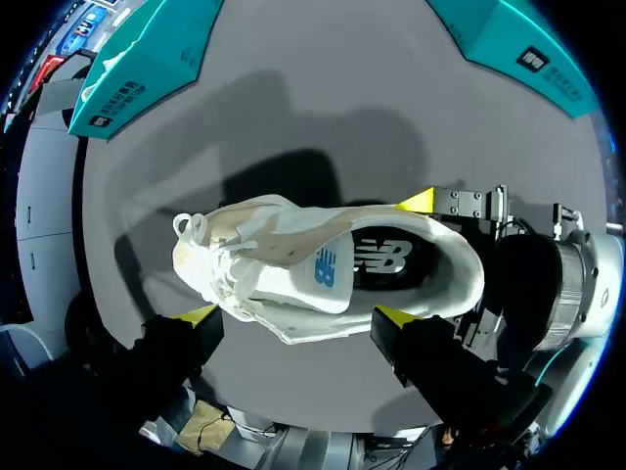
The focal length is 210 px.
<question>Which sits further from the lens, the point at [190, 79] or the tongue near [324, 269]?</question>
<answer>the point at [190, 79]</answer>
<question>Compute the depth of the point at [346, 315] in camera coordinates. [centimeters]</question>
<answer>13.2 cm</answer>
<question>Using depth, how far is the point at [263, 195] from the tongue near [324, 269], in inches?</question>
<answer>5.2 in</answer>
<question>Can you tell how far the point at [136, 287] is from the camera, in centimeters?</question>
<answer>31.4 cm</answer>
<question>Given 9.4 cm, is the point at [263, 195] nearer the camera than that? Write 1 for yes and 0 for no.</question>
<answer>0</answer>
